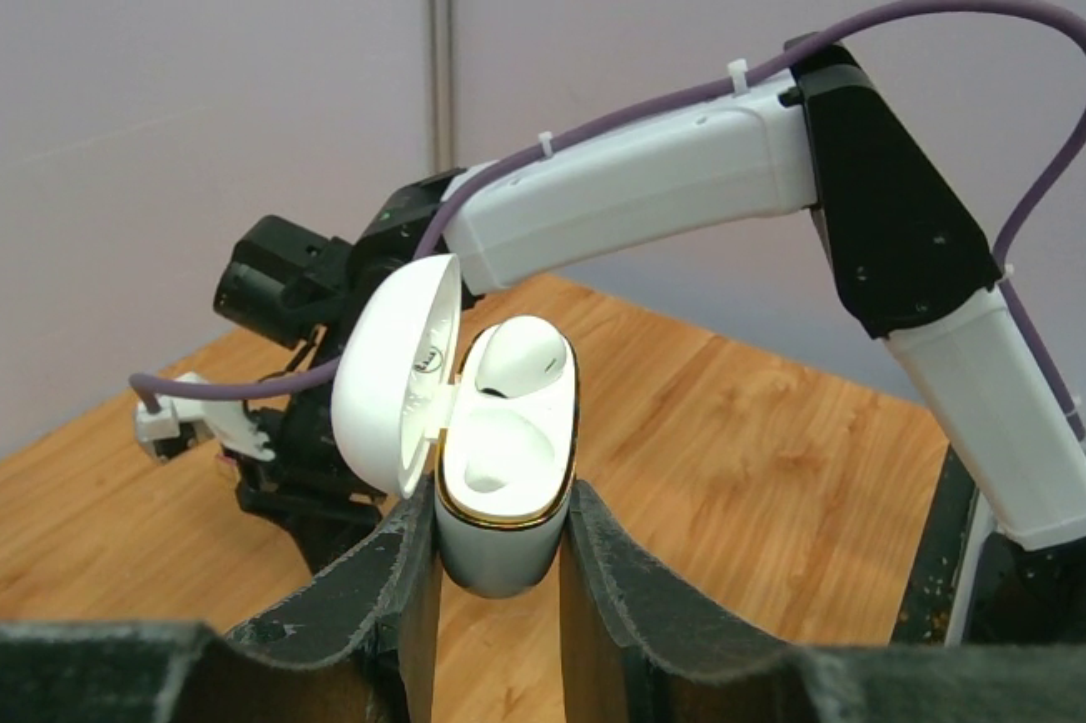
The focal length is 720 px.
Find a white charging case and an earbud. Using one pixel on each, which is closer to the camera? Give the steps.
White charging case: pixel (407, 407), depth ≈ 11.2 cm
Earbud: pixel (525, 354), depth ≈ 13.3 cm
Compare the depths: 11.2 < 13.3
Closer: white charging case
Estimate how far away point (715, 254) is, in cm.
84.6
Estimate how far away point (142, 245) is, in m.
0.68
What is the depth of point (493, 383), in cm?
12.9
